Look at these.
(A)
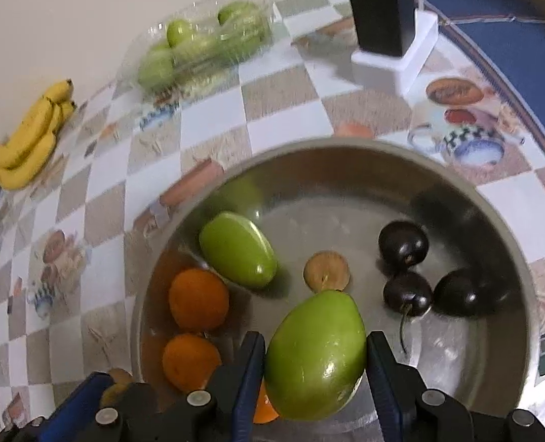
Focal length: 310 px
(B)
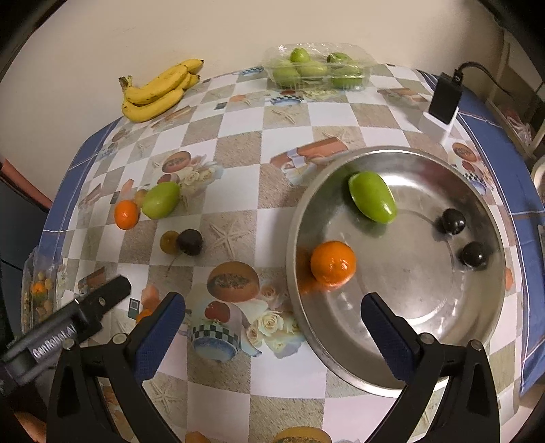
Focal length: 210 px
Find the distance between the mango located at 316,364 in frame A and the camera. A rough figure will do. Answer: 0.10 meters
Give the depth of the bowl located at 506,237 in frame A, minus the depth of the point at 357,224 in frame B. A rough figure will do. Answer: -0.06 meters
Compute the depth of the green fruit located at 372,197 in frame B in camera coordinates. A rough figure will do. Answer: 0.17 meters
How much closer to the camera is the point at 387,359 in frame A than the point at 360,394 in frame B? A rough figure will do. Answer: 0.04 meters
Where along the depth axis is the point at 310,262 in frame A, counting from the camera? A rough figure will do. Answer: 0.17 meters
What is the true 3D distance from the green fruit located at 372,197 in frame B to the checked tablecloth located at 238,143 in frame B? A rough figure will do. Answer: 0.19 meters
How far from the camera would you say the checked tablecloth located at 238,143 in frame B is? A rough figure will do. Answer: 0.26 meters
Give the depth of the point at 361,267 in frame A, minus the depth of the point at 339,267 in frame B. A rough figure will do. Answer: 0.03 meters
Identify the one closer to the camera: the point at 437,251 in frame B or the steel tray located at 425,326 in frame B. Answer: The steel tray located at 425,326 in frame B
